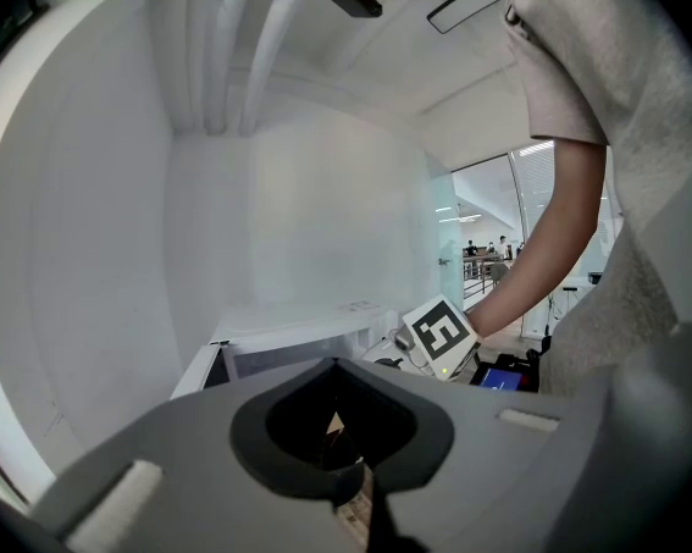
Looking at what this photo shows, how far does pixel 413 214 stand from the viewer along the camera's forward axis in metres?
1.754

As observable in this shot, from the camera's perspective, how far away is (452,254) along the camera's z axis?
7.131 ft

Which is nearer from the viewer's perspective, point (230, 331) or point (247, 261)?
point (230, 331)

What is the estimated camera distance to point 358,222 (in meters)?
1.411

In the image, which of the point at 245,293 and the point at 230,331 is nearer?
the point at 230,331

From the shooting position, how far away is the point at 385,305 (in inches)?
17.20

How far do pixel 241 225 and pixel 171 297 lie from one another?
0.593 metres

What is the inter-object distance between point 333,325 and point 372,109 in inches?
84.86

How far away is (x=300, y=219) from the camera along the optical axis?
1177 millimetres

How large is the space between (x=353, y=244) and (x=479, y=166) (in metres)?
2.556

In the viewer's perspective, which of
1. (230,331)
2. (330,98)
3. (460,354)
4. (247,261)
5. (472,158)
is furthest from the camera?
(472,158)

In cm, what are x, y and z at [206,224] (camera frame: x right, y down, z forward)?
(-80.7, -30.2, 88.3)

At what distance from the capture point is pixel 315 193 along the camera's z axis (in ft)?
4.003

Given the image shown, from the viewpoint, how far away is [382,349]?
0.839ft

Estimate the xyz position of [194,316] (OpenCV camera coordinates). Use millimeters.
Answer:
(-869, 243, 865)

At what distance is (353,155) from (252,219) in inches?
38.79

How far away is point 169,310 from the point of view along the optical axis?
2.543ft

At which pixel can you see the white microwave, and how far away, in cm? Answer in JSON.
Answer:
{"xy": [295, 322], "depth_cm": 35.4}
